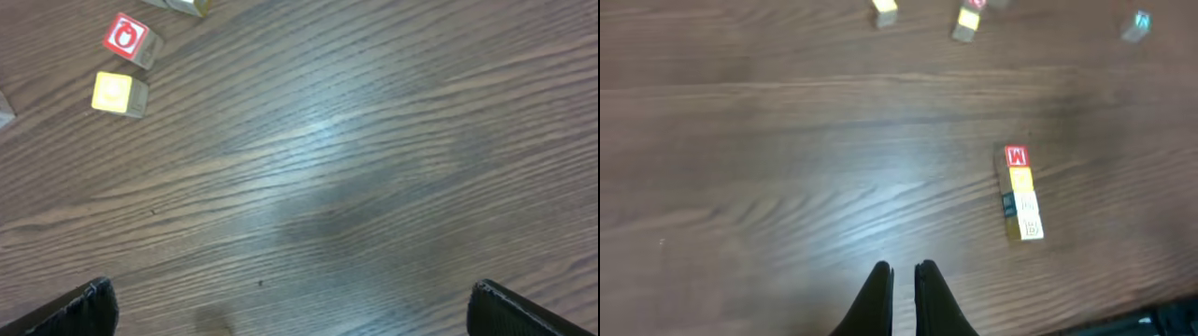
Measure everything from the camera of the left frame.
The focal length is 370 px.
Prompt: Give me the range from the camera to the surface at (x=72, y=332). (Unit: cm) A rough figure will do. Answer in a sentence.
Response: The surface at (x=72, y=332) sits about 8 centimetres away.

Prompt: Next, the distance between the surface at (x=72, y=332) and the surface at (x=428, y=227). (Unit: cm) A rough figure will do. Tell me briefly.
Response: Best guess: 27 centimetres.

Prompt: Distance of the surface at (x=338, y=100) from the lens in cm? A rough figure will do. Answer in a sentence.
Response: Its depth is about 30 centimetres.

Prompt: what's the real distance the surface at (x=547, y=202) to the surface at (x=566, y=258)
(Unit: cm) A rough figure will do. Tell me briefly.
Response: Roughly 5 centimetres in a straight line.

